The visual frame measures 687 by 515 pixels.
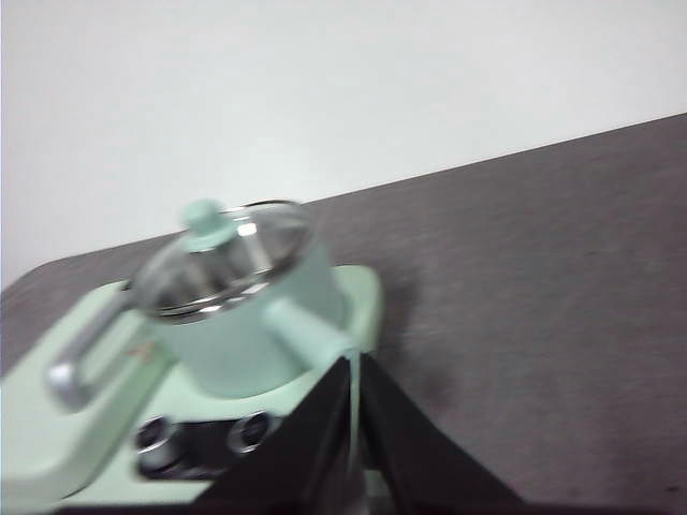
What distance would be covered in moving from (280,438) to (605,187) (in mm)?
578

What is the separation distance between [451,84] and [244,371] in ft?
1.686

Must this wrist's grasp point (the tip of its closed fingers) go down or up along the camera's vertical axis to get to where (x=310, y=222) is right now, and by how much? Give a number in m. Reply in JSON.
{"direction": "up", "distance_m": 0.056}

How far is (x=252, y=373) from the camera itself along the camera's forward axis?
36.1 cm

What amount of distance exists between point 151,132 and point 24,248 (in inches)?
17.57

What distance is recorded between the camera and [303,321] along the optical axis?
1.050 feet

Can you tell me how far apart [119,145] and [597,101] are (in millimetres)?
757

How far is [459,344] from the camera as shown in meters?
0.424

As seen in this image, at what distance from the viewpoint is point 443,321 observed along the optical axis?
45.7 centimetres

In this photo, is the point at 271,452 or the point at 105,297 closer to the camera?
the point at 271,452

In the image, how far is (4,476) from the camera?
34.5cm

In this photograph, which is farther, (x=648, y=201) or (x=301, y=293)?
(x=648, y=201)

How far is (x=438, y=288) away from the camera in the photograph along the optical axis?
50.4cm

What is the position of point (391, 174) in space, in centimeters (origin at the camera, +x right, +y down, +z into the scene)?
(6.3, -13.2, 77.9)

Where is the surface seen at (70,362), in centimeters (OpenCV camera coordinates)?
(-21.6, 8.1, 37.2)

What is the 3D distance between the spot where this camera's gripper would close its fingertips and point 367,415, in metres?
0.024

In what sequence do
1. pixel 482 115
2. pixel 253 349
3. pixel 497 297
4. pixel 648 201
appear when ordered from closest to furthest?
pixel 253 349, pixel 497 297, pixel 648 201, pixel 482 115

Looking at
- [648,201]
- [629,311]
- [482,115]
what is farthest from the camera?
[482,115]

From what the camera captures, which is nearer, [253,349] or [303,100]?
[253,349]

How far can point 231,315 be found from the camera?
333mm

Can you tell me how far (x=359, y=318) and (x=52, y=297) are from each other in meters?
0.669

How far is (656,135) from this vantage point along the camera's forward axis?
0.625 m

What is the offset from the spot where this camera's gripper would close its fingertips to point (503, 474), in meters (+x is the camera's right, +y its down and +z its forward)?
(0.097, 0.112, 0.191)

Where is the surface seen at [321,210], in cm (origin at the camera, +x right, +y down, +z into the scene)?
(-5.0, -7.3, 77.9)

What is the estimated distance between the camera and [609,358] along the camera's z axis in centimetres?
36.2

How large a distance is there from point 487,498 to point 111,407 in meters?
0.385

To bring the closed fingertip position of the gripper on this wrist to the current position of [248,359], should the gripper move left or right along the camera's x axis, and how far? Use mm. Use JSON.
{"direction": "left", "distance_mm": 77}
